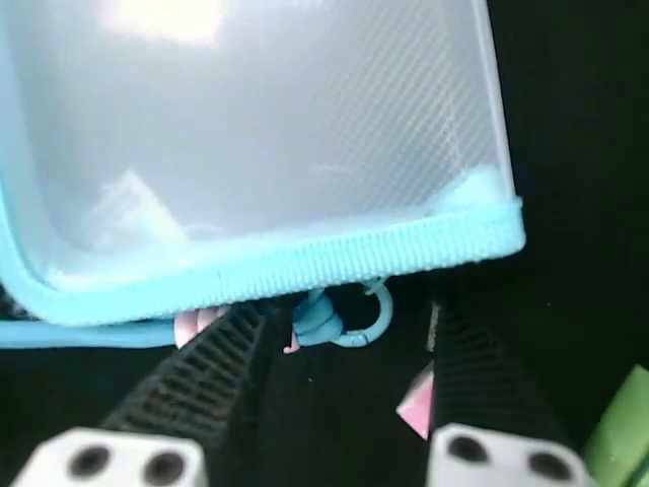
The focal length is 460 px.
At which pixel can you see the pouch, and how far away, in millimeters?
(265, 152), 125 millimeters

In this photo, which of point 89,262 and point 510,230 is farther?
point 89,262

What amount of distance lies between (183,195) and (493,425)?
0.096 metres

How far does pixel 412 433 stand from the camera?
130 mm

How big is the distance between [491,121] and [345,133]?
0.116 feet

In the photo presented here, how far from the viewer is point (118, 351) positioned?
0.143 m

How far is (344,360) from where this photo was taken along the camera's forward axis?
129mm

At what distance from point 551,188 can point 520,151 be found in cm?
1.1

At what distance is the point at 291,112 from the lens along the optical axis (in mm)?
121

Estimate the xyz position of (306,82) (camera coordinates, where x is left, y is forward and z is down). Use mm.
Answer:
(3, 119, -40)

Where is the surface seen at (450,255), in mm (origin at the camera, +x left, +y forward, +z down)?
(-29, 100, 4)

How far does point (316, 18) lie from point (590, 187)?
0.078 m

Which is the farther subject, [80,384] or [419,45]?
[80,384]

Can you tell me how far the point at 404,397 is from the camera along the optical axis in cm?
12.8

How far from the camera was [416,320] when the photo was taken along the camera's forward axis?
0.123 metres

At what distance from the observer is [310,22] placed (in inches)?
4.54

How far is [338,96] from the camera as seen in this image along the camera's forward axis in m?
0.118
